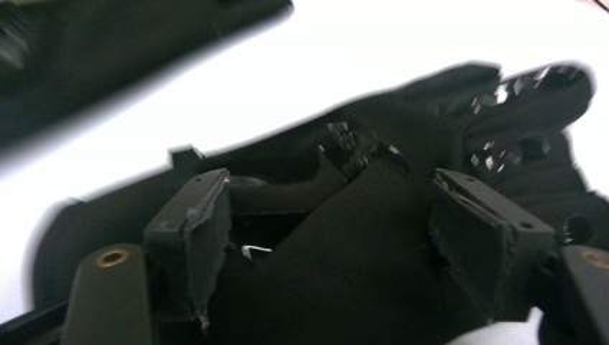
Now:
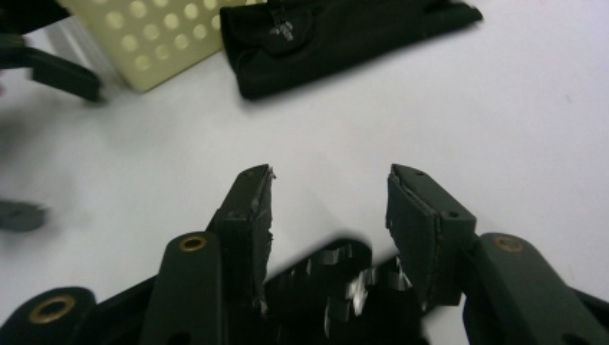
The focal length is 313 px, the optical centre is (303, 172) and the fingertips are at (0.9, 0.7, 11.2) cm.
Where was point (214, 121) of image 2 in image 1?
out of view
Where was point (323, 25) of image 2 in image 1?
[73, 37]
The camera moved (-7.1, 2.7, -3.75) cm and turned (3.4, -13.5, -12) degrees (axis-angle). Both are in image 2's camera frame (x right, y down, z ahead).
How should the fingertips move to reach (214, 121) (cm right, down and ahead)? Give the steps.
In image 1: out of view, so can't triangulate
Estimated depth ≈ 20.4 cm
Right of the camera = (x - centre x) · depth / focal length = (214 - 303) · 20.4 / 313 = -5.8 cm
Down from the camera = (y - centre y) · depth / focal length = (121 - 172) · 20.4 / 313 = -3.3 cm
Offset = (right, down, depth) - fingertips = (-5.8, -3.3, 20.4) - (0.9, 0.7, 11.2) = (-6.7, -4.0, 9.2) cm
Between the fingers? no
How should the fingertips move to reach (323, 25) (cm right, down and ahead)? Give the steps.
In image 1: (73, 37)
Lens distortion: small
With the camera's turn undone = (73, 37) rotated by (-3.4, 13.5, 12) degrees = (200, 41)
Parallax in x = 200 - 323 = -123 px
Pixels from centre = 200 - 303 = -103 px
Depth = (focal length · move right - pixels from centre · move ahead) / parallax = (313 · (-7.1) - (-103) · (-3.75)) / (-123) = (-2222.3 - 386.25) / (-123) = -2608.55 / (-123) = 21.2 cm
Right of the camera = (x - centre x) · depth / focal length = (323 - 303) · 21.2 / 313 = 1.4 cm
Down from the camera = (y - centre y) · depth / focal length = (25 - 172) · 21.2 / 313 = -10.0 cm
Offset = (right, down, depth) - fingertips = (1.4, -10.0, 21.2) - (0.9, 0.7, 11.2) = (0.5, -10.7, 10.0) cm
Between the fingers? no
